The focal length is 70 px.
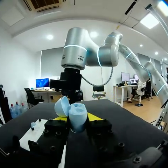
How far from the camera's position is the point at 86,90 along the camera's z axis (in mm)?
2846

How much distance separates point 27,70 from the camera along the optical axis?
7.091 feet

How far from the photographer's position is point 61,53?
2826 mm

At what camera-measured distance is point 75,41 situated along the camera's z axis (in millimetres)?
236

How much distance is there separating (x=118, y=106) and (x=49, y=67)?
3012 mm

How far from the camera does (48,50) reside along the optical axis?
9.125ft

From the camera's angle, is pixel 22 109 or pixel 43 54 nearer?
pixel 22 109

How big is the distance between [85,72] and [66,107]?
280.6 cm

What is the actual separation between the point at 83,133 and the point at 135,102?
2.939 meters

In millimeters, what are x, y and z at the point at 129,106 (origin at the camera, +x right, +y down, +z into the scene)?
(1548, 720, 2031)

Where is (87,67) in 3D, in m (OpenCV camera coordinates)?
(0.136, -0.641, 2.866)

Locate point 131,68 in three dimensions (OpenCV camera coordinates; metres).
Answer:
(2.174, -0.689, 2.784)

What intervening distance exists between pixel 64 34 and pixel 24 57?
1.664 metres

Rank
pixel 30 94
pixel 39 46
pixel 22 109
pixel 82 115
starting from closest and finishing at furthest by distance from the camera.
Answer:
1. pixel 82 115
2. pixel 22 109
3. pixel 30 94
4. pixel 39 46

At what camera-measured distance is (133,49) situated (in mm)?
2781

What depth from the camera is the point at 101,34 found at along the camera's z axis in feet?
6.633

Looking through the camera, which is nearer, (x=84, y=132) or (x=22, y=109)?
(x=84, y=132)

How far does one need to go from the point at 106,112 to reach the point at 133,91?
2630 millimetres

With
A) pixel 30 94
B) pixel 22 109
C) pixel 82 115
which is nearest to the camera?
pixel 82 115

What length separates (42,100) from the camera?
6.686 feet

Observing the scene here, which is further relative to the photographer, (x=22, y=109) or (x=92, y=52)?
(x=22, y=109)

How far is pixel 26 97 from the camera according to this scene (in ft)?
6.851

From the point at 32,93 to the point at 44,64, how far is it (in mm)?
1315
